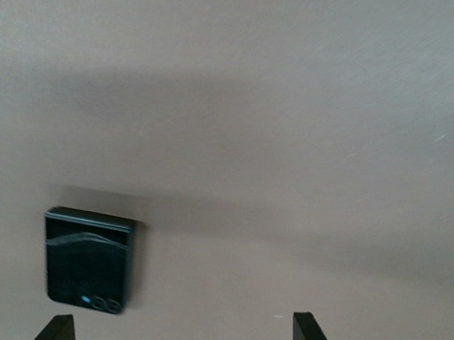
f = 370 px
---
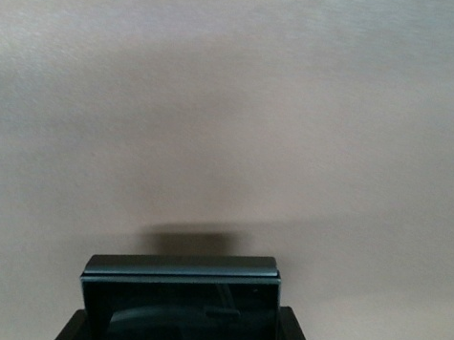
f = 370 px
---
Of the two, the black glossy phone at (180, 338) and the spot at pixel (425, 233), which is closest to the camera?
The black glossy phone at (180, 338) is nearer.
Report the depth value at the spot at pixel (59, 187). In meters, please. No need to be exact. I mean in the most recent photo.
Looks like 0.16 m.
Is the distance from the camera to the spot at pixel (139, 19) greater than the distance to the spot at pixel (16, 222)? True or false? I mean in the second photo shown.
false
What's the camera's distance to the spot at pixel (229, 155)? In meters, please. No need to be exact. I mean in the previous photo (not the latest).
Maybe 0.27 m.
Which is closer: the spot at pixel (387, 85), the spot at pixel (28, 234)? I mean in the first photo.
The closer one is the spot at pixel (387, 85).
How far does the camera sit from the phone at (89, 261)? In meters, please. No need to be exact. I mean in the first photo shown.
0.29 m from the camera.
